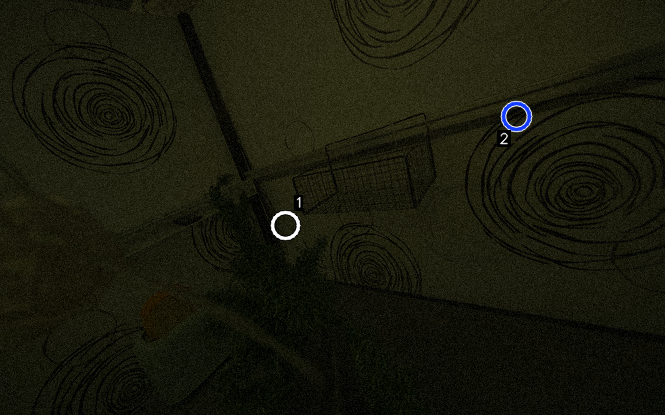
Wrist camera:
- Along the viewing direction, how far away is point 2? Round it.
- 16 in
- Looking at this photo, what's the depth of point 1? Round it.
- 37 in
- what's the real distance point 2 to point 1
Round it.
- 30 in
